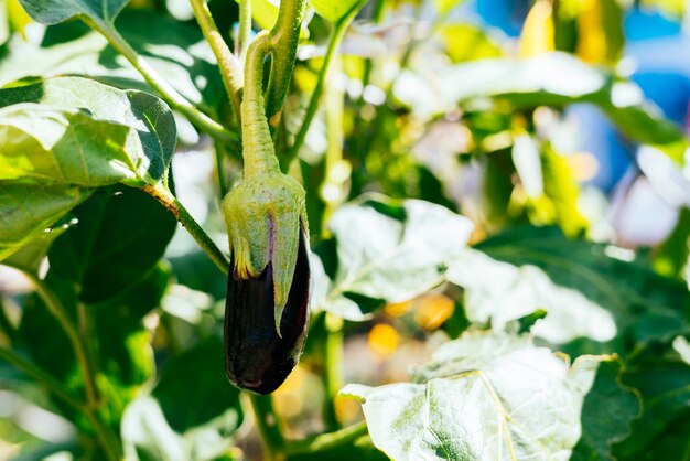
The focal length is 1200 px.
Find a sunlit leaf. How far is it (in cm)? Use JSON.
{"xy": [390, 252], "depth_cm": 74.0}
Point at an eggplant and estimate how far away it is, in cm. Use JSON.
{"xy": [259, 329], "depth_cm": 54.4}
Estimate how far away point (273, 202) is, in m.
0.527
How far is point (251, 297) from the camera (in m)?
0.540
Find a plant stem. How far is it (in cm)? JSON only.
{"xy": [160, 82], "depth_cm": 58.5}
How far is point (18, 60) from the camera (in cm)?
68.9
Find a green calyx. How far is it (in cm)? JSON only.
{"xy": [266, 229], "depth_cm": 53.2}
